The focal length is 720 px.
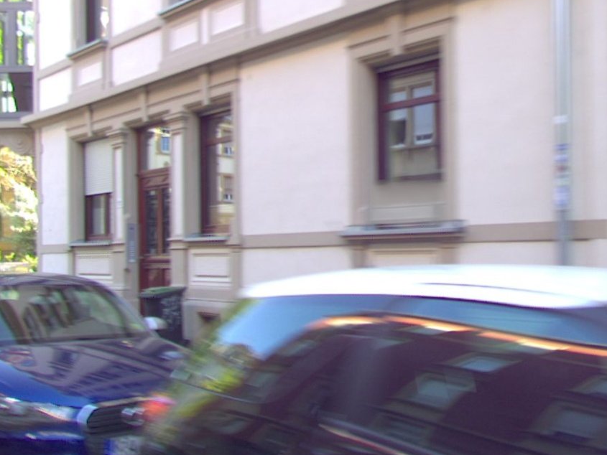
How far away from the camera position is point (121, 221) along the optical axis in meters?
12.2

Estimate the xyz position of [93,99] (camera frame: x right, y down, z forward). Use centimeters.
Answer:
(-349, -211, 1290)

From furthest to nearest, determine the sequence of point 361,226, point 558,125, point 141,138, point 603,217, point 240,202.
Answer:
1. point 141,138
2. point 240,202
3. point 361,226
4. point 558,125
5. point 603,217

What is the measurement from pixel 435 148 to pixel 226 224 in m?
3.63

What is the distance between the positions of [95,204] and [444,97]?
810 cm

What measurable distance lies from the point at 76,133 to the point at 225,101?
15.0 ft

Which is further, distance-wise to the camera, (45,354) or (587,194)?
(45,354)

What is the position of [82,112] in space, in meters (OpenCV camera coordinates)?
(-3.65, -1.89, 12.84)

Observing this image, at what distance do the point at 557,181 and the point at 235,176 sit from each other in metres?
6.07

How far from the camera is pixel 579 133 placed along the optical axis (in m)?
5.92

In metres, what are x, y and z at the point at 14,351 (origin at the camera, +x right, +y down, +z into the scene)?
(-2.55, 1.08, 6.92)

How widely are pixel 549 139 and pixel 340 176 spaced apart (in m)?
2.73

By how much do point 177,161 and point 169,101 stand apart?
0.88 metres

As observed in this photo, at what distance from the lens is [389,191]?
8105 mm

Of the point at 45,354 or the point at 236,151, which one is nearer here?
the point at 45,354

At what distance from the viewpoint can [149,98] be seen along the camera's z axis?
37.4 feet

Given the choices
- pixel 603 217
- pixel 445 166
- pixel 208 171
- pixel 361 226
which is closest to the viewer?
pixel 603 217

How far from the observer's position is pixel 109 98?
12485mm

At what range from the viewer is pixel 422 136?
8.33 meters

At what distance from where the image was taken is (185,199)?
10767 millimetres

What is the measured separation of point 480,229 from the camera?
668cm

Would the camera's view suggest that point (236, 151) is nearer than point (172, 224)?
Yes

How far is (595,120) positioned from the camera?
5788 mm
